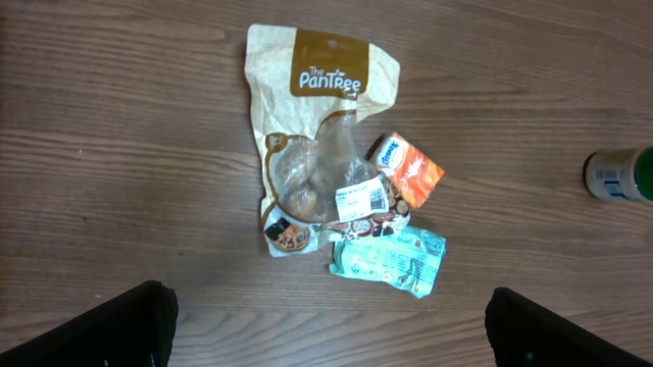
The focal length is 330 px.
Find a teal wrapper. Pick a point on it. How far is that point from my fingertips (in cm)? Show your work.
Where the fingertips would meet: pixel (324, 301), depth ≈ 9.5 cm
Teal wrapper: pixel (393, 259), depth ≈ 34.5 cm
Ahead = object depth − fingertip depth = 34.5 − 9.5 = 25.0 cm
Right of the fingertips ≈ 6.9 cm
Down from the fingertips ≈ 4.4 cm
Distance = √(ahead² + right² + down²) = √(25.0² + 6.9² + 4.4²) = 26.3 cm
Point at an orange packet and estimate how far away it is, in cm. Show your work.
Location: (409, 167)
Edges: (375, 145), (431, 192)
Apparent size = √((431 − 375)² + (192 − 145)²) = 73 px
True size ≈ 8.0 cm
Depth = focal length × true size ÷ apparent size = 330 × 8.0 ÷ 73 = 36.2 cm
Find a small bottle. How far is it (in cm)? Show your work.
Location: (617, 175)
Edges: (617, 150), (617, 201)
Apparent size = 201 − 150 = 51 px
True size ≈ 6.4 cm
Depth = focal length × true size ÷ apparent size = 330 × 6.4 ÷ 51 = 41.4 cm
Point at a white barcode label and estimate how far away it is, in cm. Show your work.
Location: (363, 199)
Edges: (337, 206), (386, 192)
Apparent size = √((386 − 337)² + (206 − 192)²) = 51 px
True size ≈ 4.8 cm
Depth = focal length × true size ÷ apparent size = 330 × 4.8 ÷ 51 = 31.1 cm
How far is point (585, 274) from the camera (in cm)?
44.4
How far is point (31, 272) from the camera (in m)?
0.290
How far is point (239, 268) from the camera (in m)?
0.334
